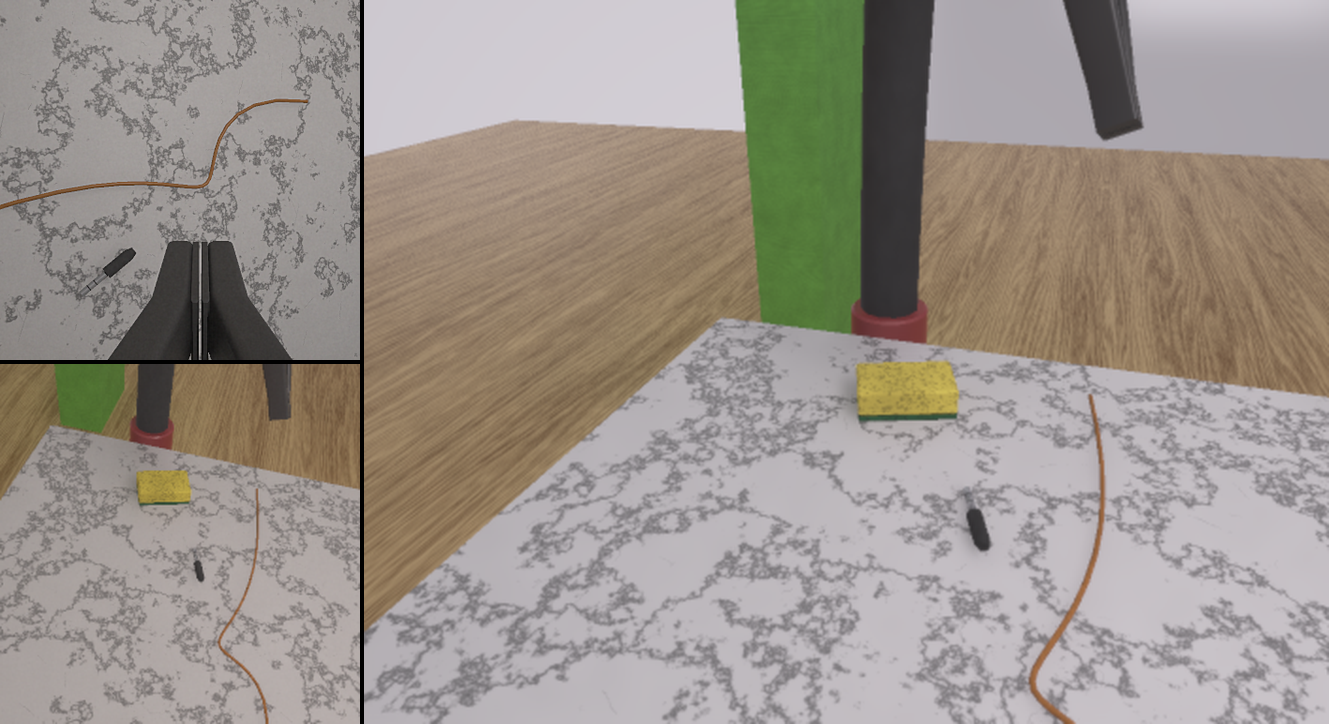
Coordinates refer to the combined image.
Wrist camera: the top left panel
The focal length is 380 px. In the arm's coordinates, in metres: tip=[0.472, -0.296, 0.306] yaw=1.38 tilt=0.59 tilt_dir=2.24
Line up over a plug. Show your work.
Plug: pixel (111, 269)
Spot straight below the gripper: (83, 219)
Error right in the picture ≈ 0.025 m
Error up in the picture ≈ -0.049 m
Picture right, in the arm's axes = (cos(yaw), sin(yaw)) = (cos(1.38), sin(1.38)) = (0.190, 0.982)
Picture up, in the arm's axes = (-sin(yaw), cos(yaw)) = (-0.982, 0.190)
Move = error right × picture right + error up × picture up = 0.025 × (0.190, 0.982) + (-0.049) × (-0.982, 0.190) = (0.053, 0.015) m
Target = tip + move = (0.472, -0.296) + (0.053, 0.015) = (0.525, -0.281) m
Length of the move = √(0.053² + 0.015²) = 0.055 m
Lined up already (within 0.02 m)? 0.055 ≥ 0.02, so no
